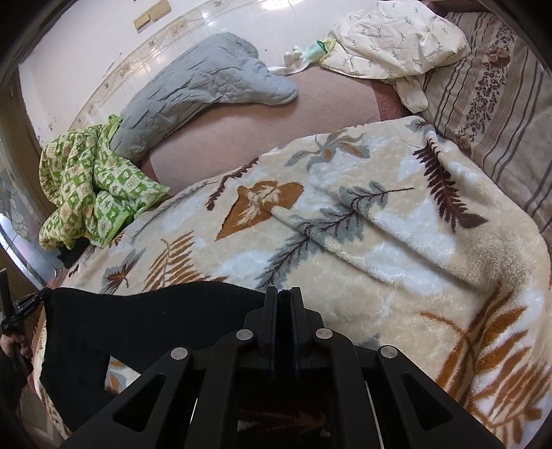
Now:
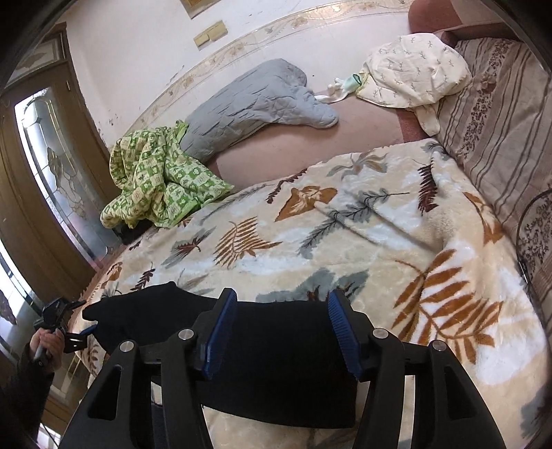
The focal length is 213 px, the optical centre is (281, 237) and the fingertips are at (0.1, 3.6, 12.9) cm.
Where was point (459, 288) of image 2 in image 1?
[520, 358]
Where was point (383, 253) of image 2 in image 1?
[399, 302]
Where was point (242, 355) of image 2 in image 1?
out of view
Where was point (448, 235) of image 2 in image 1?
[515, 280]
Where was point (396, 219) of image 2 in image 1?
[414, 238]
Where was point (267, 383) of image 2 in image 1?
out of view
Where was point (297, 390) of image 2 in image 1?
out of view
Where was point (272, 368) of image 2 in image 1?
out of view
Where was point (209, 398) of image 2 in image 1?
out of view
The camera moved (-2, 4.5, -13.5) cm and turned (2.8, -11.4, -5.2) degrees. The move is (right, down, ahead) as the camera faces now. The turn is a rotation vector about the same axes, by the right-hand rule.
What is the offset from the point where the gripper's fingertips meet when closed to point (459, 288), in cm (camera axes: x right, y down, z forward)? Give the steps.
Same point in image 1: (520, 358)
Lens distortion: too large to triangulate
Estimated depth: about 14.7 cm
Right of the camera: about 17.2 cm
Down from the camera: about 4.9 cm
Offset = (right, down, depth) - fingertips = (17.2, 4.9, 14.7) - (0.1, 3.6, 12.9) = (17.1, 1.3, 1.8) cm
Between the fingers? no
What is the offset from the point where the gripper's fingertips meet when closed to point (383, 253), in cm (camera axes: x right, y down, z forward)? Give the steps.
Same point in image 1: (399, 302)
Lens distortion: too large to triangulate
Estimated depth: about 25.1 cm
Right of the camera: about 13.1 cm
Down from the camera: about 2.0 cm
Offset = (right, down, depth) - fingertips = (13.1, 2.0, 25.1) - (0.1, 3.6, 12.9) = (13.0, -1.6, 12.2) cm
Between the fingers? no
